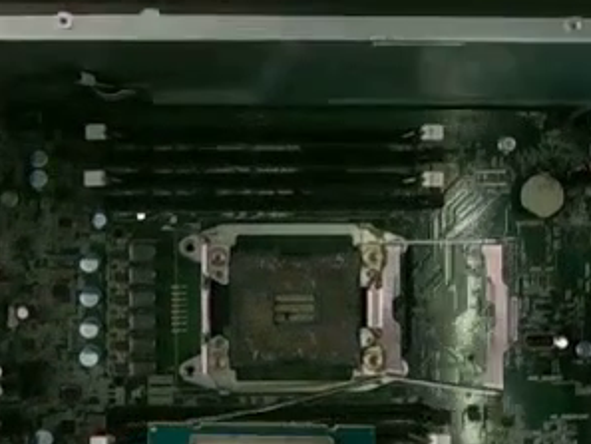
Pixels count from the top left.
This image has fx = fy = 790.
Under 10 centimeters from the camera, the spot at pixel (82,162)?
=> no
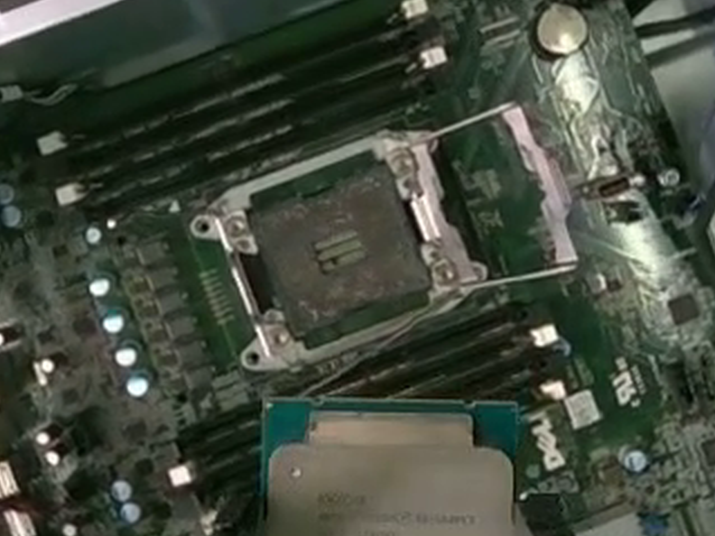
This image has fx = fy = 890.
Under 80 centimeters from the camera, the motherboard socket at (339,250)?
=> yes
